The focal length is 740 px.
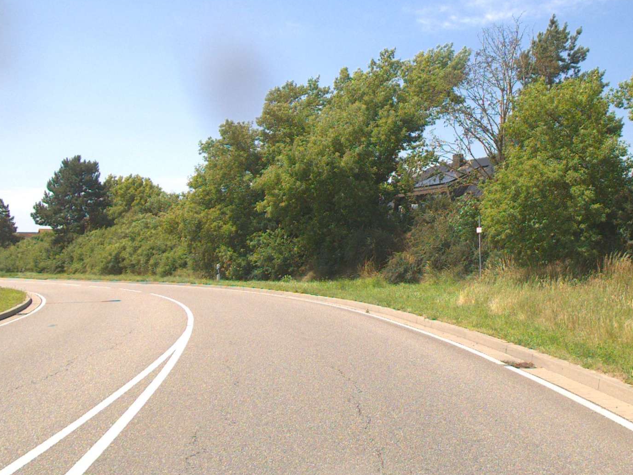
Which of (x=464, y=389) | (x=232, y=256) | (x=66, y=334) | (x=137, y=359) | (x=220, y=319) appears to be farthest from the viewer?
(x=232, y=256)

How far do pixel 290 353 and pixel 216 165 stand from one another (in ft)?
118

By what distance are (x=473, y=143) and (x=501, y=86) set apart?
8.52 feet

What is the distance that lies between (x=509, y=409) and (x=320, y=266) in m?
31.5

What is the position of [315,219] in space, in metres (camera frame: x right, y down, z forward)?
(-0.07, -0.90, 38.80)

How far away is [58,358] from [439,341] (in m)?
5.90

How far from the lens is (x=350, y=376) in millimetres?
8793

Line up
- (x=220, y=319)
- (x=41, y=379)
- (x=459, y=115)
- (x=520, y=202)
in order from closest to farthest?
(x=41, y=379)
(x=220, y=319)
(x=520, y=202)
(x=459, y=115)

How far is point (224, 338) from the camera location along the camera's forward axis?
12.8 metres

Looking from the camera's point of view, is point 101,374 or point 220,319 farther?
point 220,319

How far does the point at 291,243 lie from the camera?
1695 inches

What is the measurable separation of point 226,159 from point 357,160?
683 inches

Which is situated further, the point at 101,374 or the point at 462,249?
the point at 462,249

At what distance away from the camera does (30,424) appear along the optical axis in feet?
22.3

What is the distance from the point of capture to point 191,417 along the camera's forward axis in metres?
6.86

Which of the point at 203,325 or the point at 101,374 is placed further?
the point at 203,325

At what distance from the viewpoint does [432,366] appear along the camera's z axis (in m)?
9.43

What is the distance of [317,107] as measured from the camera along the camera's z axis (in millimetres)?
47515

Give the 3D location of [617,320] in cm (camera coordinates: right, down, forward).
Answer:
(502, 132, 1209)

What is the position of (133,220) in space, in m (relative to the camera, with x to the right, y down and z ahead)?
(-17.54, -1.51, 73.08)

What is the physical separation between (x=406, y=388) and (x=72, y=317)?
13.5 m

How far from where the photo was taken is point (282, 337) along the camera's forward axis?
1291 cm

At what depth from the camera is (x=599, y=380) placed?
25.9 ft
